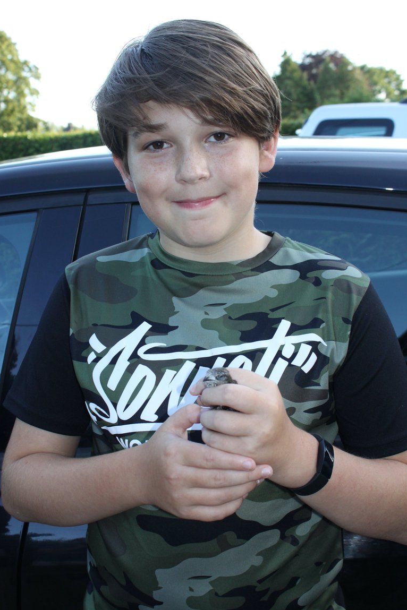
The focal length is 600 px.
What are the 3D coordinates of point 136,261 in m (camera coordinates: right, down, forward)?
(-0.14, -0.09, 1.31)

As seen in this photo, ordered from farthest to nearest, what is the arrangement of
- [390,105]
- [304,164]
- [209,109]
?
1. [390,105]
2. [304,164]
3. [209,109]

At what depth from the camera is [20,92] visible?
47348 millimetres

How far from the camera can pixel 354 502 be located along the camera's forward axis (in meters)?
1.13

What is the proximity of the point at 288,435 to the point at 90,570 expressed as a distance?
578 mm

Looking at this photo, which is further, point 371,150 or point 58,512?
point 371,150

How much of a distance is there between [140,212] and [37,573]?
3.28 feet

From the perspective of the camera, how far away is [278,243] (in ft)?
4.28

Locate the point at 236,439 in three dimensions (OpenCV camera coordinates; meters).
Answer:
(0.05, 0.21, 0.96)

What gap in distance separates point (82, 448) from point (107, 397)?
0.52 metres

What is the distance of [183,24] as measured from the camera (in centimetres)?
128

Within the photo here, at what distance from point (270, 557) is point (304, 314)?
0.48 metres

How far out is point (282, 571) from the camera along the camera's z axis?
1.18 meters

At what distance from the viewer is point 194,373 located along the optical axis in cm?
118

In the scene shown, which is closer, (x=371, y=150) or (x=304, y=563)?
(x=304, y=563)

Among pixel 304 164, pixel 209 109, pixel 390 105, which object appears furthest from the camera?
pixel 390 105

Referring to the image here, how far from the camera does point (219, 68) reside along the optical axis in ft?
3.94

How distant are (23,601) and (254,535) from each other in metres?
0.74

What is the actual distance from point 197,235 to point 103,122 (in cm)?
34

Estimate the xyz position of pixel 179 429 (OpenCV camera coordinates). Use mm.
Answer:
(-40, 207, 1000)

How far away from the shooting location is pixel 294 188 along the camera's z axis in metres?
1.67

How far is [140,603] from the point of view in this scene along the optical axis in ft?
3.83

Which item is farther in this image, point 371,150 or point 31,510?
point 371,150
